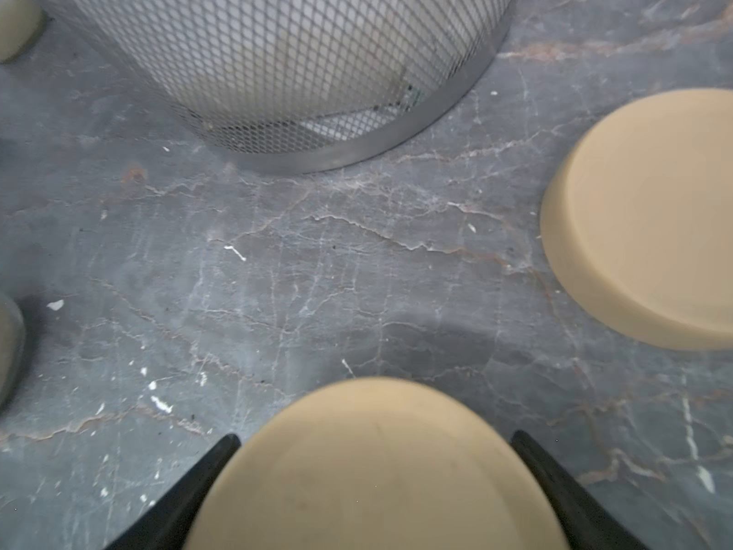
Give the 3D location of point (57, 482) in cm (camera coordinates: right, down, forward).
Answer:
(-14.6, 9.2, 15.0)

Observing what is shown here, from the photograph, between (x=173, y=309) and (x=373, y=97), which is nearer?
(x=373, y=97)

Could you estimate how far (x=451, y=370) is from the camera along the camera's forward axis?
11.8 centimetres

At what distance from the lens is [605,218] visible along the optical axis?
10.1 cm

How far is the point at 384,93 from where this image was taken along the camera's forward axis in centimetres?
12.9

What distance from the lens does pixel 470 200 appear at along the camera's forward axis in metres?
0.135

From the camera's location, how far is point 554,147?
0.131m

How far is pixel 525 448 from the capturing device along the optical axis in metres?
0.085

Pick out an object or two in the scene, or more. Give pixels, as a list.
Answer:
- tan lid [373,481]

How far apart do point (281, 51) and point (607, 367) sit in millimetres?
152

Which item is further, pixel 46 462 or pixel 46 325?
pixel 46 325

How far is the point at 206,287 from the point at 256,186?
0.056 m

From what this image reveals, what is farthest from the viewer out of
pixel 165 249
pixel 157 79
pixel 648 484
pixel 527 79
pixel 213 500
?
pixel 165 249

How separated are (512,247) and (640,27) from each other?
11.5 cm

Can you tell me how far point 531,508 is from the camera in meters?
0.064

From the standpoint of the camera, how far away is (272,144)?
0.145 metres

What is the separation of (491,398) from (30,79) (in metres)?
0.406

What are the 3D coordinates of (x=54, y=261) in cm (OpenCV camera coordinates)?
(-19.0, -0.8, 19.3)
